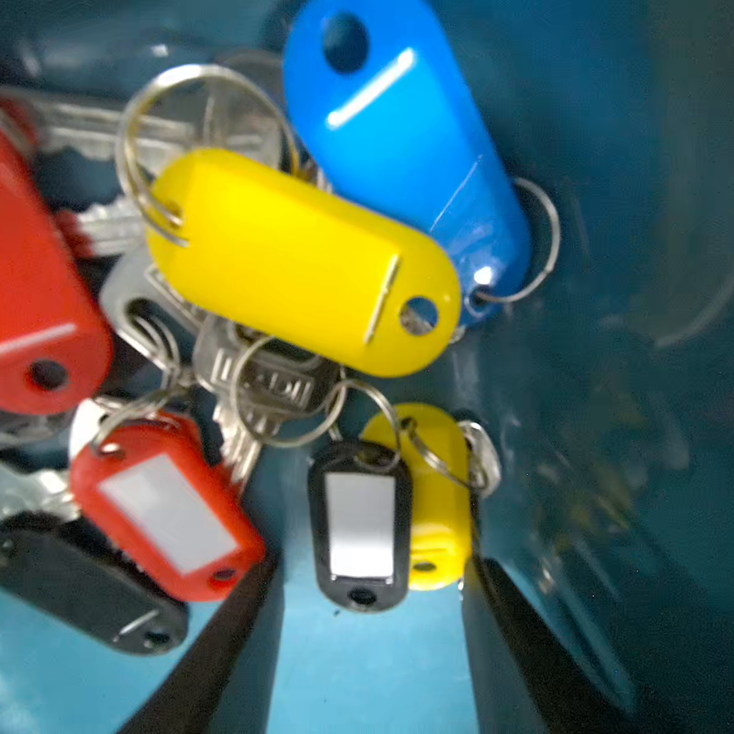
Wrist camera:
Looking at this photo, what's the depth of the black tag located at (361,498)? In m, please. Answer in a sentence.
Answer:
The distance from the camera to the black tag located at (361,498) is 0.077 m.
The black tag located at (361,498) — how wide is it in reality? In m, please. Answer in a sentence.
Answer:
A grasp on the black tag located at (361,498) requires a jaw opening of about 0.019 m.
